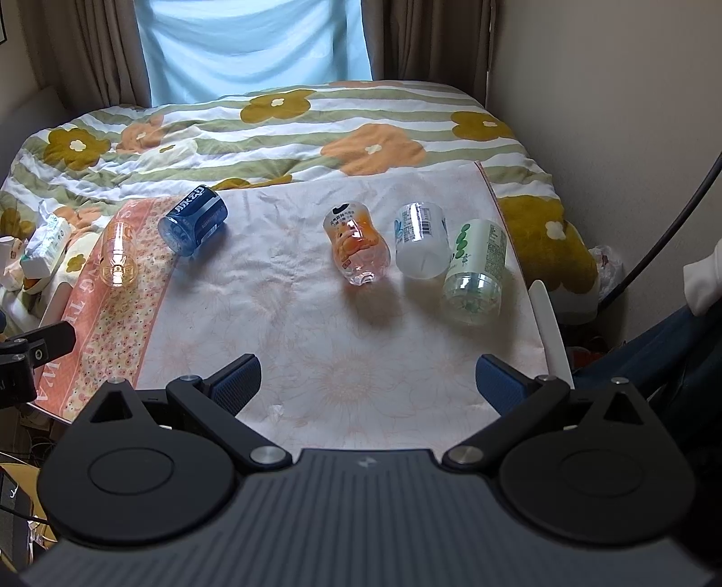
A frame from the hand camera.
distance from camera to point <244, 20> (m) = 1.136
distance from camera to point <193, 32> (m) = 1.121
distance from camera to point <581, 230> (m) = 0.862
distance from camera to point <198, 389> (m) = 0.089
